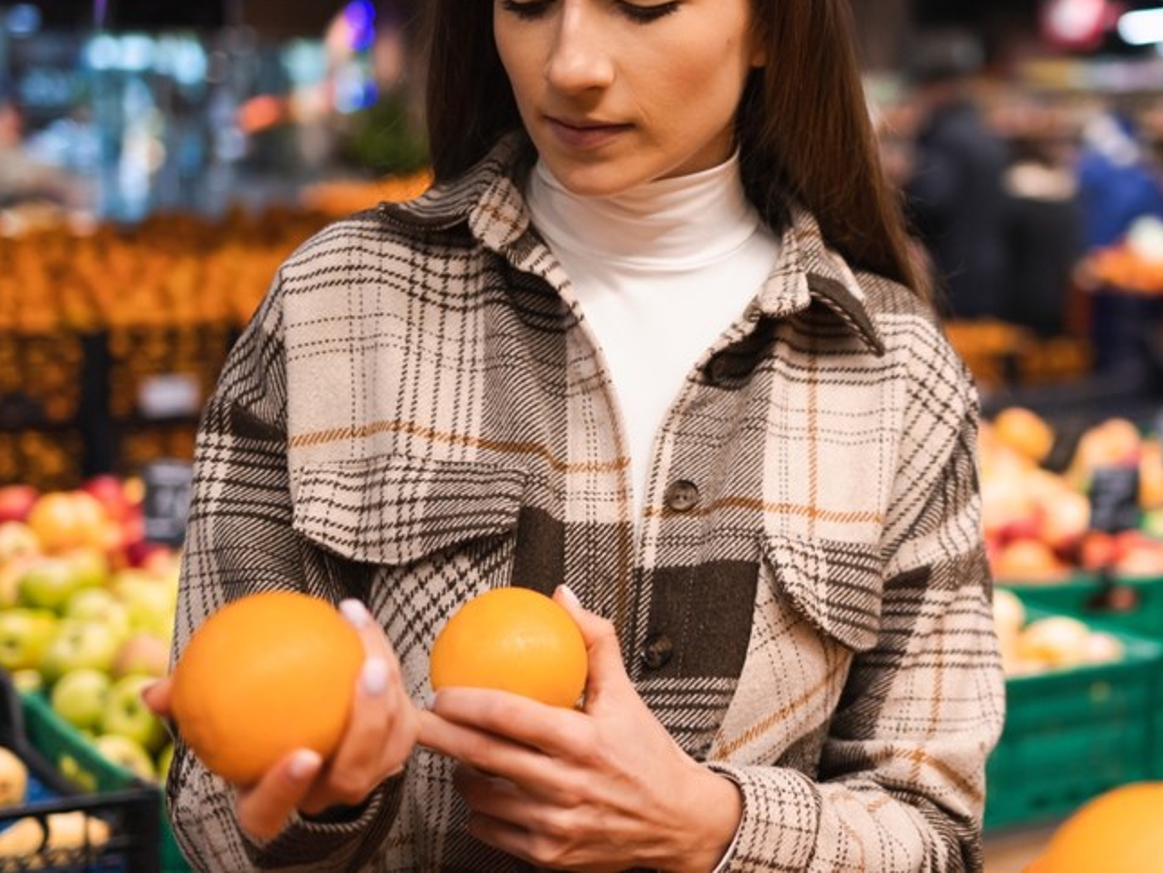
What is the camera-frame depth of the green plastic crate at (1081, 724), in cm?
273.0
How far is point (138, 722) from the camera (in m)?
2.539
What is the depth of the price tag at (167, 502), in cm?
316.0
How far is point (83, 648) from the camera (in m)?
2.703
